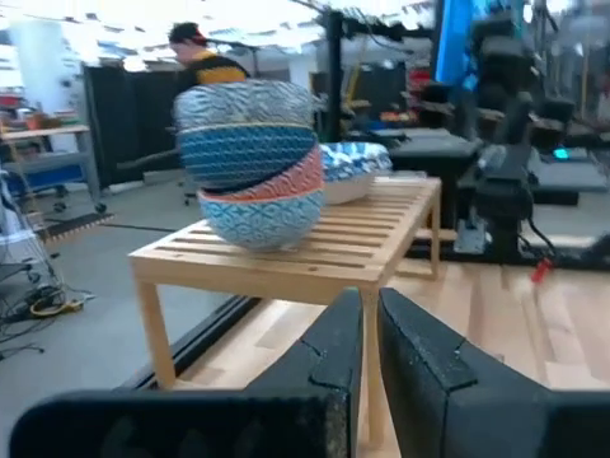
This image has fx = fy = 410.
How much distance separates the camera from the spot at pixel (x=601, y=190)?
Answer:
0.92 meters
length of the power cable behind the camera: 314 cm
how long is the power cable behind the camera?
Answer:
the power cable behind the camera is 314 cm long.
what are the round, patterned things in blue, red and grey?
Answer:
a stack of bowls
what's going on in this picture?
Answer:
a robot gripper is in front of a slatted wooden bench with a leaning stack of patterned bowls on it, and there's a person and some equipment in the background.
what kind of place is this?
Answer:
a robotics lab or workshop
